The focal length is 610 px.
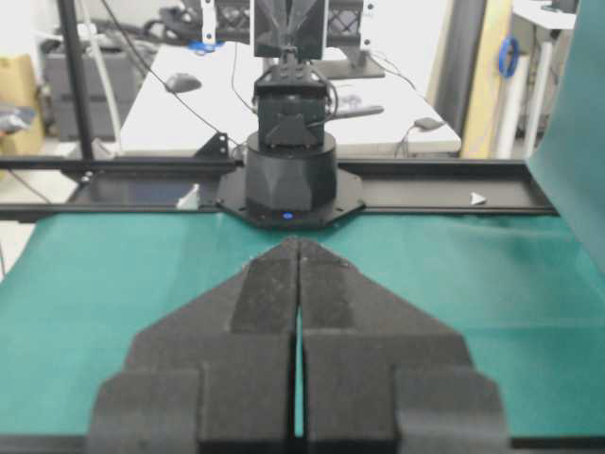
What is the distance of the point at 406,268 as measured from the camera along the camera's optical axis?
705mm

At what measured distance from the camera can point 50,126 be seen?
11.401 feet

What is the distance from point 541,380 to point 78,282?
1.563ft

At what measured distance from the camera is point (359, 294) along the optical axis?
112 mm

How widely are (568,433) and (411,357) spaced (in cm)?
47.7

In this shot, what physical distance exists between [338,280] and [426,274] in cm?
59.2

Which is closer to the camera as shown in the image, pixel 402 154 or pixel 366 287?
pixel 366 287

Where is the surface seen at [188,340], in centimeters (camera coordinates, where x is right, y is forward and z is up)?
(-1.7, 9.3, -1.6)

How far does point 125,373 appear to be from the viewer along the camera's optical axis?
3.25 inches

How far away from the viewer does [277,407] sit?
0.09 metres

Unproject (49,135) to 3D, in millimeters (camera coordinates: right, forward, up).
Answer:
(-1419, 3497, 571)

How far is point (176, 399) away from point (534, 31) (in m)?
2.52

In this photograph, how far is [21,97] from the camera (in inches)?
126.41

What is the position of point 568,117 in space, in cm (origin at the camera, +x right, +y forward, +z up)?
(30.7, 69.9, 13.5)

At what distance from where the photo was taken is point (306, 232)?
0.77 metres

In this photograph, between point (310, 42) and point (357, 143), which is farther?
point (357, 143)

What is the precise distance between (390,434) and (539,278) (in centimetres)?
66.6

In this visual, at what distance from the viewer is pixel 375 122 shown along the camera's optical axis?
3.931 ft

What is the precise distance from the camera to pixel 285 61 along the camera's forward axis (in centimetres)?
71.2

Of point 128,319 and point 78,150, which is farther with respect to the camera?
point 78,150

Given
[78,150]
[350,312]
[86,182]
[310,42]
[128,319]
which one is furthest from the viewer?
[78,150]

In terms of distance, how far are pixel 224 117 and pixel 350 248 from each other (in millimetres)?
532

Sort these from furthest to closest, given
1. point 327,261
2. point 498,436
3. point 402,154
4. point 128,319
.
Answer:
1. point 402,154
2. point 128,319
3. point 327,261
4. point 498,436
